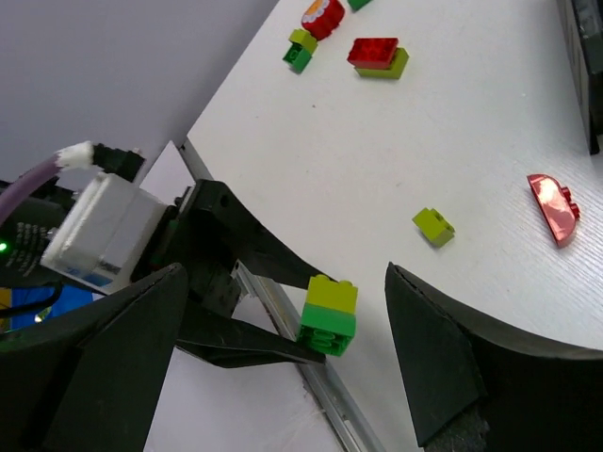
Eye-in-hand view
Prompt: If this image were shown on a transparent display and viewed from its back, is the green brick at <327, 330> to the left or right of the lime-green brick at <438, 231>?
Response: Right

Prompt: Would it be a mistake to describe the lime-green brick at <438, 231> as being to the right of the green brick at <327, 330> in this photo?
Response: No

